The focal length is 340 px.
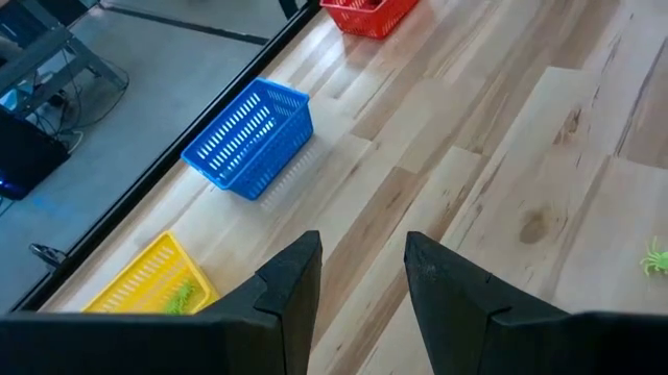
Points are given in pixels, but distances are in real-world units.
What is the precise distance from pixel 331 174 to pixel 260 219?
0.101m

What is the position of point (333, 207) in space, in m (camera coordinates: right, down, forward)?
(-0.003, 0.020, 0.383)

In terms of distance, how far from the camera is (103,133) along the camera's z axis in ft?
8.161

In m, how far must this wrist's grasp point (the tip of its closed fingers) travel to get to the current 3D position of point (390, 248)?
0.231

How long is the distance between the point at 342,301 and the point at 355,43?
40.3 cm

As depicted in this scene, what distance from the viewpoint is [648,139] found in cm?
30.5

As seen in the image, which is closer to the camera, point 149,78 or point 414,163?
point 414,163

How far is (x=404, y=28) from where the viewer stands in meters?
0.514

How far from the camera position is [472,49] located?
44.1cm

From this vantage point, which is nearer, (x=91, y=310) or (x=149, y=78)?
(x=91, y=310)

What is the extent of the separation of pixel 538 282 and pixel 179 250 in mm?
358

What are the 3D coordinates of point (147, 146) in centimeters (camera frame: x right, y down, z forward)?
(-123.4, -28.7, 219.9)

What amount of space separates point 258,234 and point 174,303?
11.9 centimetres

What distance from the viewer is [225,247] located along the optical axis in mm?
404

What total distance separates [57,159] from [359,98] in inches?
114.52

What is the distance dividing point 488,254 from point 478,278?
0.829 feet

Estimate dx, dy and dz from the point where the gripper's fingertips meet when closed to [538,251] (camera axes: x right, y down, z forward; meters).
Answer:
(0.162, 0.034, 0.177)

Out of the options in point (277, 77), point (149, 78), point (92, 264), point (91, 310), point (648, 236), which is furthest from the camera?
point (149, 78)

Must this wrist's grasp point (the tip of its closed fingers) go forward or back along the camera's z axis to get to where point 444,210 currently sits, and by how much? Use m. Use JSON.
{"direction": "forward", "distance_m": 0.226}

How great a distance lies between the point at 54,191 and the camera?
230.2 centimetres

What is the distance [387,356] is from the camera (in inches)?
11.14

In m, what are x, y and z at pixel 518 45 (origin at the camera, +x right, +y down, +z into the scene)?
(0.227, -0.181, 0.418)

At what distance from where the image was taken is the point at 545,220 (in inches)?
11.73

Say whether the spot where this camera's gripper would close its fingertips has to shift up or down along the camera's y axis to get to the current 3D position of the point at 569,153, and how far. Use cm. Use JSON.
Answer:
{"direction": "up", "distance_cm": 5.4}

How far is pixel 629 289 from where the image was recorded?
0.252 meters

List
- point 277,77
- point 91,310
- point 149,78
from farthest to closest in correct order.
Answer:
point 149,78 → point 277,77 → point 91,310

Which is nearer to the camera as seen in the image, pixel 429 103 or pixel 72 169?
pixel 429 103
